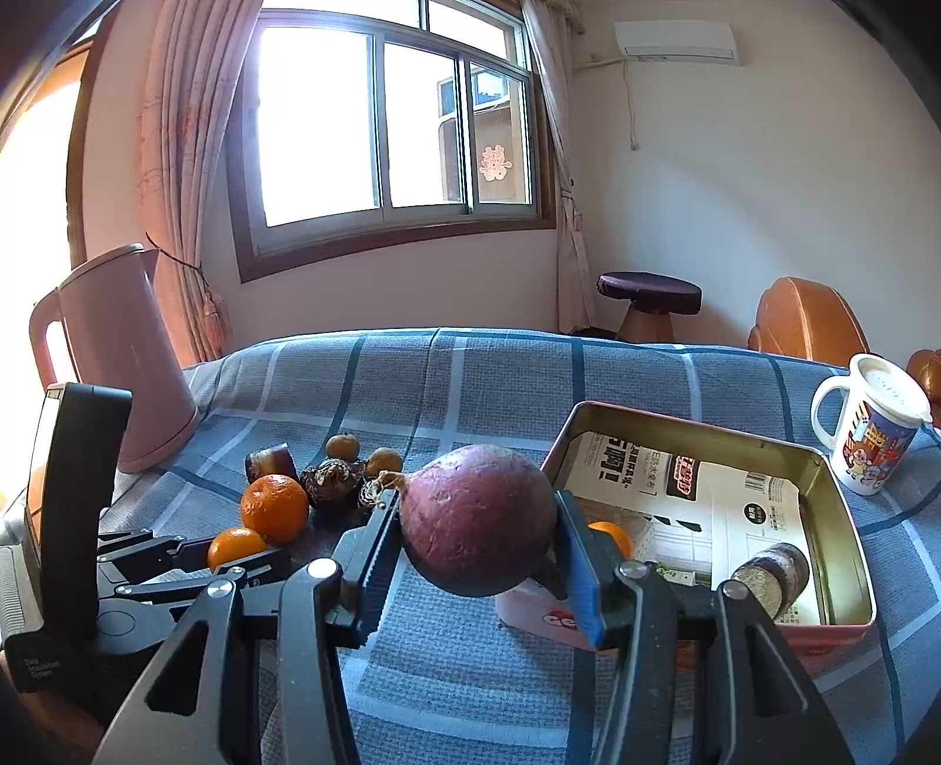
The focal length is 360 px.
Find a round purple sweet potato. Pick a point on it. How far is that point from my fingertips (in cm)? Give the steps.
Where the fingertips would meet: pixel (477, 505), depth ≈ 12.9 cm
Round purple sweet potato: pixel (478, 511), depth ≈ 9.1 cm
Ahead = object depth − fingertip depth = 9.1 − 12.9 = -3.8 cm
Right of the fingertips ≈ 0.0 cm
Down from the fingertips ≈ -0.9 cm
Distance = √(ahead² + right² + down²) = √((-3.8)² + 0.0² + (-0.9)²) = 3.9 cm
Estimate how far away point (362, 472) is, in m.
0.243
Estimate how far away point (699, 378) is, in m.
0.272
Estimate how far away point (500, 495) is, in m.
0.094
